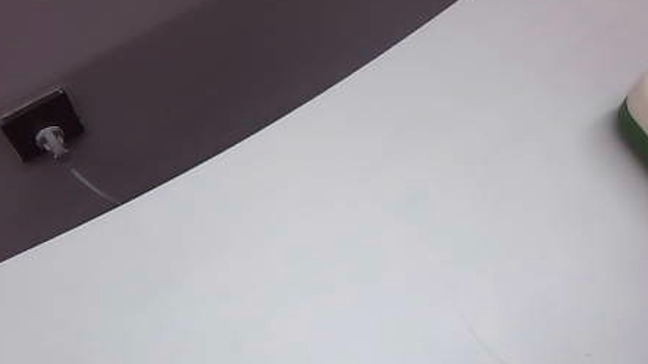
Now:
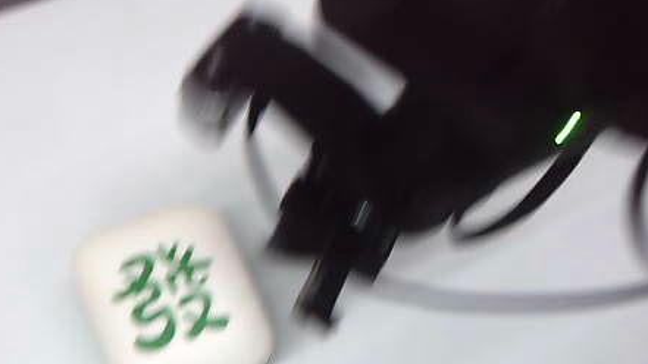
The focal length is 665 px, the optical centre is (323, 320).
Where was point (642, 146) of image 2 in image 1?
moved
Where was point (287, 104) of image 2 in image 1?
moved
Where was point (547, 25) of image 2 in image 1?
moved
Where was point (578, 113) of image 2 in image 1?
moved
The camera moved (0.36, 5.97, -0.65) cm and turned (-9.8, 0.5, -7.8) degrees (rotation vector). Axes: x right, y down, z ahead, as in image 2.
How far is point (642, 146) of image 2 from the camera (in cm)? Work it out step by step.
Same point in image 1: it moved, so can't triangulate
Estimated depth ≈ 20.7 cm
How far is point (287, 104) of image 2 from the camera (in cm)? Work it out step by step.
Same point in image 1: it moved, so can't triangulate
Estimated depth ≈ 27.6 cm
